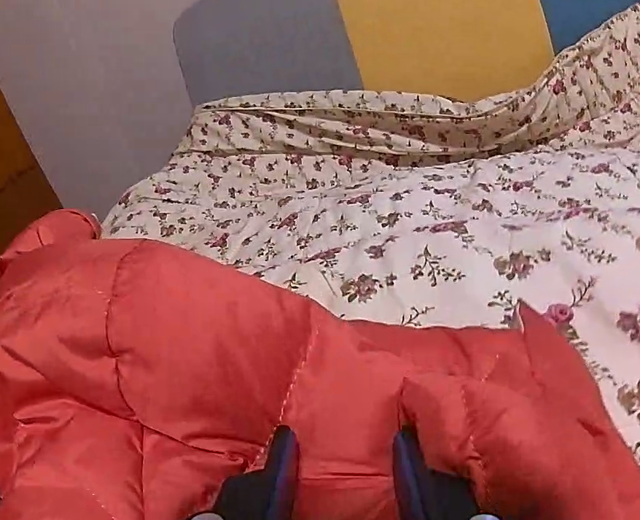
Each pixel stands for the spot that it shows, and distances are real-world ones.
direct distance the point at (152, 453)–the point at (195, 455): 0.5 inches.
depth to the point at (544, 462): 3.4 inches.
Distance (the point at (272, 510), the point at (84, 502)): 2.3 inches.
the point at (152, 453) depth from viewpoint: 4.3 inches.
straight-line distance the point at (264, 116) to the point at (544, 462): 34.9 inches.
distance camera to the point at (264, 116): 34.9 inches.
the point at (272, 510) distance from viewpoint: 3.1 inches.
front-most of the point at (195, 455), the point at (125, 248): The point at (195, 455).
